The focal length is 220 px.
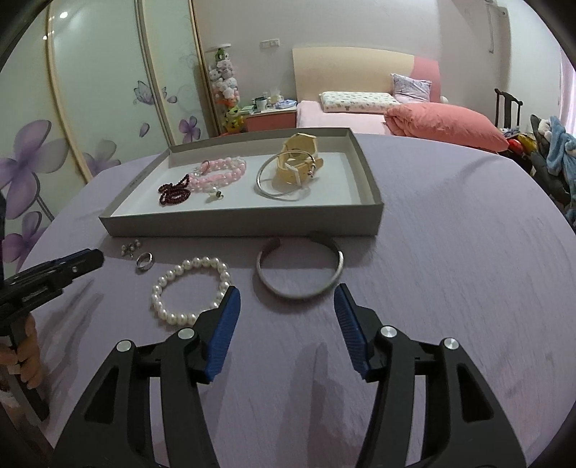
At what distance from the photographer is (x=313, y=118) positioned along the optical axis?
4.671ft

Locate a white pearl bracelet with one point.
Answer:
[190,292]

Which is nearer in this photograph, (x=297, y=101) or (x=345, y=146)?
(x=345, y=146)

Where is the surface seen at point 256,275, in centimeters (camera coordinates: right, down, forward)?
(-2.5, 3.3, 17.4)

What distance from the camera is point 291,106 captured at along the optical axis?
1732 mm

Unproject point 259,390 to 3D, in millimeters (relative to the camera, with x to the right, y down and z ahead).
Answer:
(-17, 94, 109)

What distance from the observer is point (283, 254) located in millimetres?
186

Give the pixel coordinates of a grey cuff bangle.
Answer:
(300, 270)

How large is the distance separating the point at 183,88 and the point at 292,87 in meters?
1.022

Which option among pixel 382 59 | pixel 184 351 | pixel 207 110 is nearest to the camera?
pixel 184 351

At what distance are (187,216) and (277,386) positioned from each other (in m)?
0.159

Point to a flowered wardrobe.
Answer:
(90, 107)

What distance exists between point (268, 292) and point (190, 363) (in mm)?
100

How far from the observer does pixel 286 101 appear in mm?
1788

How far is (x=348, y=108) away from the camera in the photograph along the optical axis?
148.9cm

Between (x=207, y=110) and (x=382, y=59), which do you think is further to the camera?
(x=207, y=110)

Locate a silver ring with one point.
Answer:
(144,260)

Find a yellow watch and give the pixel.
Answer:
(298, 162)

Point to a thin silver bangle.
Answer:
[281, 183]

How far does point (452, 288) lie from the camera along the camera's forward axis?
138 millimetres

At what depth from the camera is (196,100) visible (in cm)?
166.1

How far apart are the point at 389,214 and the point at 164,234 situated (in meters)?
0.237

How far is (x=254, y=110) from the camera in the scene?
5.841 ft
